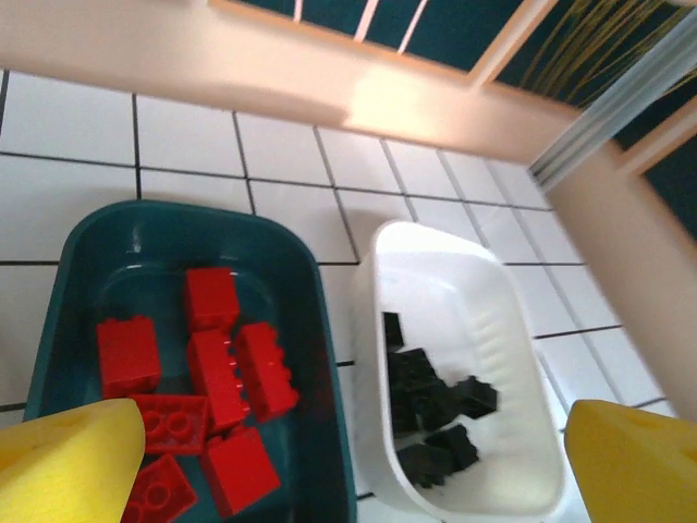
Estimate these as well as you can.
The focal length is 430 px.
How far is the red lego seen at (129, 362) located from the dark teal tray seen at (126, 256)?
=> It comes to 88mm.
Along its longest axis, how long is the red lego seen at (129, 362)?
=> It's about 44mm long.
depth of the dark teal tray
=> Approximately 311mm.
